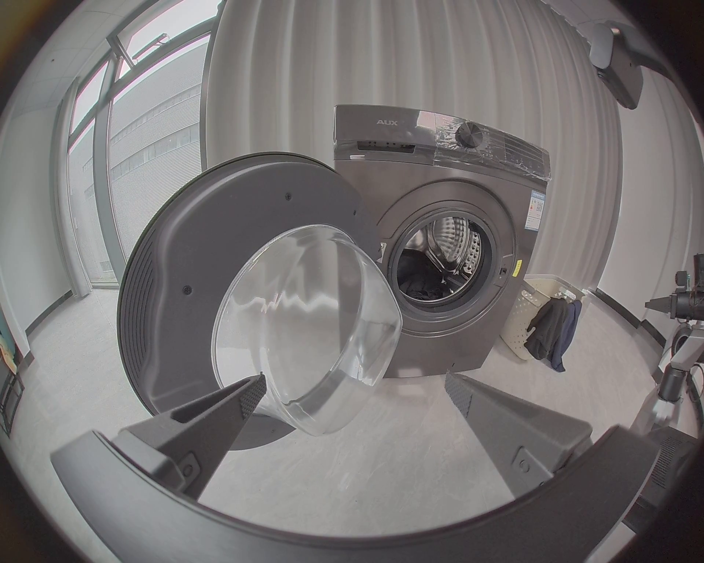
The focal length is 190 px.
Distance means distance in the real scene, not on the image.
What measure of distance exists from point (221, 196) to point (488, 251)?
59.4 centimetres

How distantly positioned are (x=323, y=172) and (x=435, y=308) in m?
0.519

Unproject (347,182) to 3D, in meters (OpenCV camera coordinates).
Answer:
(-0.005, -0.141, 0.256)

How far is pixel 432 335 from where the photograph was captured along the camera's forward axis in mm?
572

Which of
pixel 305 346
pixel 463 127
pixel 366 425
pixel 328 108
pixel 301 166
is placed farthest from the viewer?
pixel 328 108

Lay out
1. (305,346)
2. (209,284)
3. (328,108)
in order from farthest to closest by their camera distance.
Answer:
(328,108), (305,346), (209,284)

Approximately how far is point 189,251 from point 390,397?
714 mm

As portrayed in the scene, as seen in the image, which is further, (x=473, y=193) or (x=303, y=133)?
(x=303, y=133)

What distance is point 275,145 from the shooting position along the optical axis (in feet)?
2.390

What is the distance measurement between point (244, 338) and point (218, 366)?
40 millimetres

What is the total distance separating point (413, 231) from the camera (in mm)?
429

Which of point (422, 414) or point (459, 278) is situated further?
point (459, 278)

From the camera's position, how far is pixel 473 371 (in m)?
0.678

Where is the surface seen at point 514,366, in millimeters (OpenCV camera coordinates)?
(756, 400, 666)

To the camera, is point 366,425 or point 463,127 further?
point 366,425

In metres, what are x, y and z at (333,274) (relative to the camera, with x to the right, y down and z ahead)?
(-0.025, -0.009, 0.261)

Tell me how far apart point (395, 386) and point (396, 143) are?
2.479 ft

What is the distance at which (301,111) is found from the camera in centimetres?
66.5

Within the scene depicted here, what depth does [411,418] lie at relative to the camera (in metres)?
0.535

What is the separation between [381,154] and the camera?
0.350m

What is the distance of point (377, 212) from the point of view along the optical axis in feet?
1.341

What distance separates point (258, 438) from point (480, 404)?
1.022 feet

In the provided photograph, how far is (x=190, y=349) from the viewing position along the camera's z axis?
0.131m
